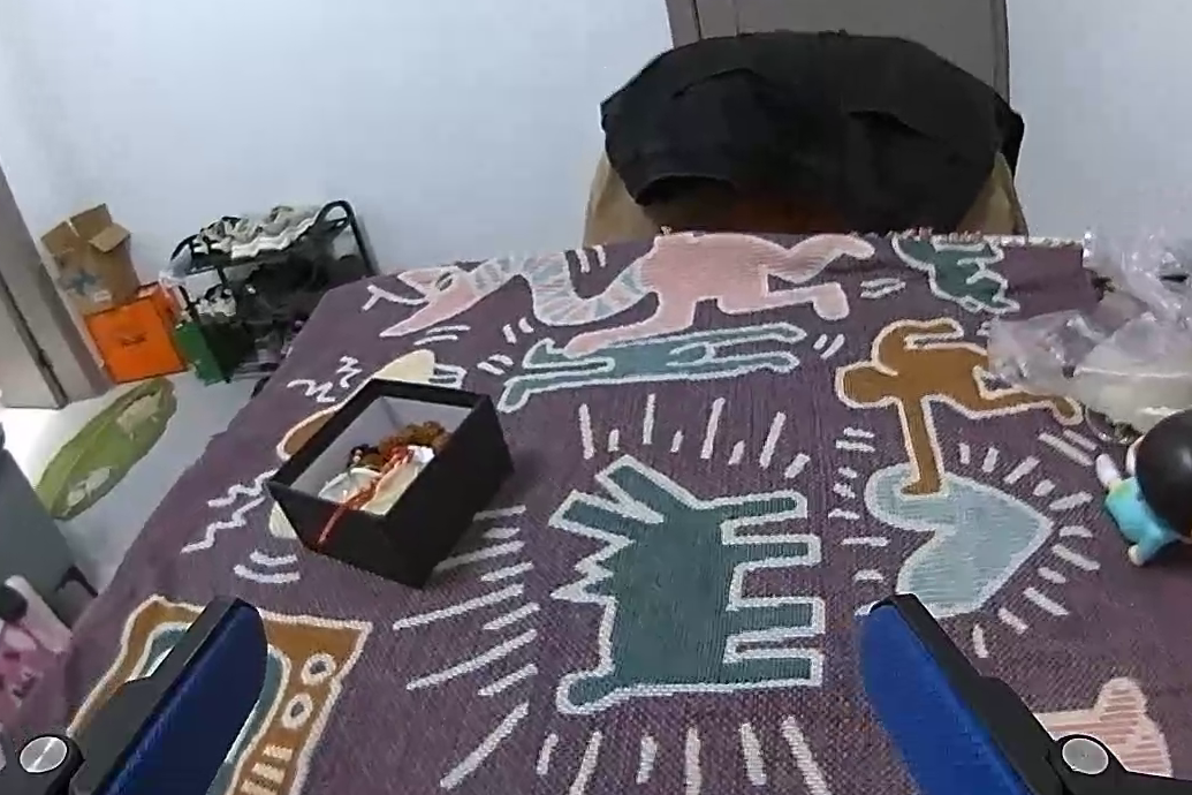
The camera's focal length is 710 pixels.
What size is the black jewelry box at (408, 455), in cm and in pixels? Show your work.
Real size ≈ 13.7 cm
Edges: (327, 556), (459, 392)
Size in pixels = √((459 - 327)² + (556 - 392)²) = 211 px
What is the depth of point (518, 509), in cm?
44.1
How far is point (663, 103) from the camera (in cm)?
79.1
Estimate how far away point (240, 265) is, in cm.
204.3
